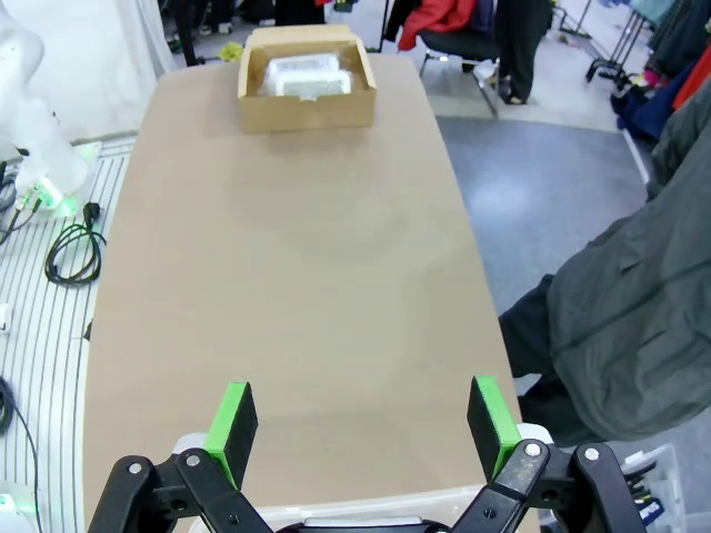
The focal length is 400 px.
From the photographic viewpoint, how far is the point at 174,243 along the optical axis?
0.588 meters

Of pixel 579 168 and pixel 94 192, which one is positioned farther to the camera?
pixel 579 168

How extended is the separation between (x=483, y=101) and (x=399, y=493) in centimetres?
237.9

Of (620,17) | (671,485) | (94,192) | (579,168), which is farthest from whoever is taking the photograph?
(620,17)

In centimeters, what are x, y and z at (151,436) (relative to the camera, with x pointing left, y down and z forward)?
(26.4, 21.1, 44.8)

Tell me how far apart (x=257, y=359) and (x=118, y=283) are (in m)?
0.258

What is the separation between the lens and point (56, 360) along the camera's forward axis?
608 millimetres

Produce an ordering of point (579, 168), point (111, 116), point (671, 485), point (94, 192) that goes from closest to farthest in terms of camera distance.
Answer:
point (94, 192), point (671, 485), point (111, 116), point (579, 168)

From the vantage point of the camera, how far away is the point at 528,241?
1775mm

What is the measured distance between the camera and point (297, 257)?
58.8 cm

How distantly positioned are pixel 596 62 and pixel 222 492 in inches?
140.94

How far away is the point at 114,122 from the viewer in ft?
5.795

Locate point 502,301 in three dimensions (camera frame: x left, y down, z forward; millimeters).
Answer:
(-614, 114, 1614)

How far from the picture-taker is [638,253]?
18.01 inches

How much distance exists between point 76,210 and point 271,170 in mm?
502

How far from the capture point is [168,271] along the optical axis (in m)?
0.565

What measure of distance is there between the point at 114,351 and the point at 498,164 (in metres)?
1.979

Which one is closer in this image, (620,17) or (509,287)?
(509,287)

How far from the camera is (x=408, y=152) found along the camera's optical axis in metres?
0.705

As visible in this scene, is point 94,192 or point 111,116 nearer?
point 94,192

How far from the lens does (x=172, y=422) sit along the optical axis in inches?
18.16

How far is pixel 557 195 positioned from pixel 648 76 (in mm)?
1634

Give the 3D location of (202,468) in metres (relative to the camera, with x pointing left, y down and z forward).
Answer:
(0.039, 0.049, 0.090)
